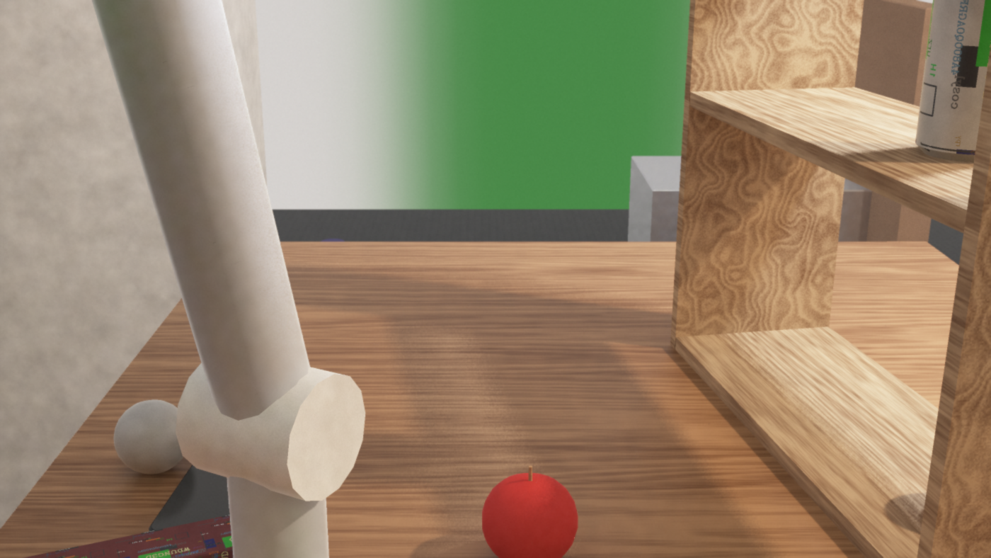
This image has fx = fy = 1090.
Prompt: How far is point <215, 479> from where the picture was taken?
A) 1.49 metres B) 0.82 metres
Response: B) 0.82 metres

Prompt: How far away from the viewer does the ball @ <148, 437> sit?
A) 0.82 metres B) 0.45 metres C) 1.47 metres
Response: A) 0.82 metres

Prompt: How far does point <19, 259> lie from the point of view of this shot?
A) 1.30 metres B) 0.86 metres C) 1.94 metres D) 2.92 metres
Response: C) 1.94 metres

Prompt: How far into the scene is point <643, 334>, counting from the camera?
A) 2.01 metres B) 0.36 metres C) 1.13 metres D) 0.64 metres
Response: C) 1.13 metres

